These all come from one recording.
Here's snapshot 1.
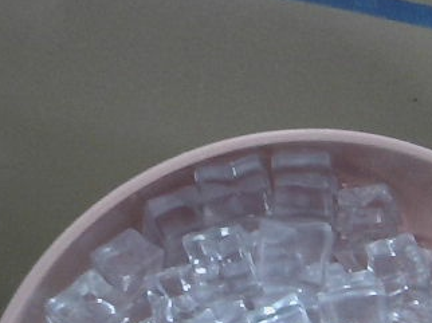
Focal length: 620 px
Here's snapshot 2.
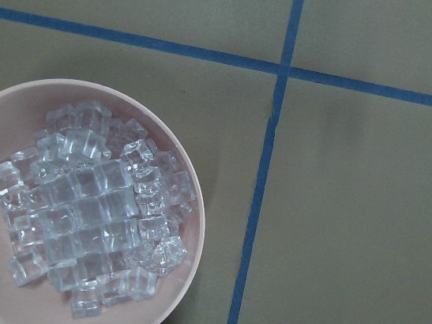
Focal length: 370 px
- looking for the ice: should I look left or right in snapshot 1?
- Left
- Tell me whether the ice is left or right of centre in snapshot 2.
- Left
